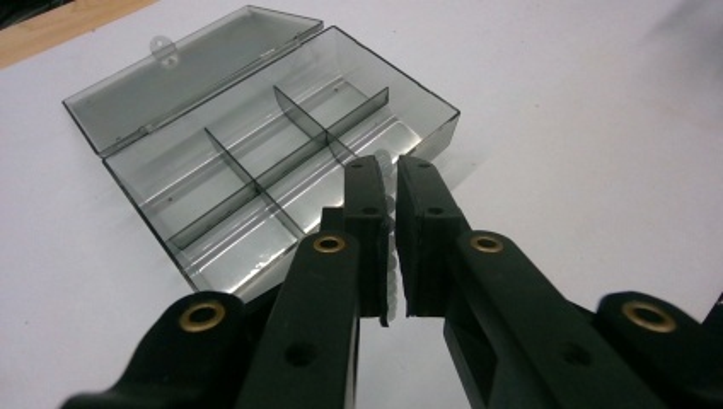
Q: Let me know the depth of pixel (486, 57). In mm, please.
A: 325mm
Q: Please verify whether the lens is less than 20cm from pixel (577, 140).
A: No
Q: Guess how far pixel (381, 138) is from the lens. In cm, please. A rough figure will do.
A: 28cm
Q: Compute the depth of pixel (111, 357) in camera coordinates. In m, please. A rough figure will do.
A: 0.20m
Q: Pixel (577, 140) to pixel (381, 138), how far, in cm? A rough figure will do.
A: 15cm
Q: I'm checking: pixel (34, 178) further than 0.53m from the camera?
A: No
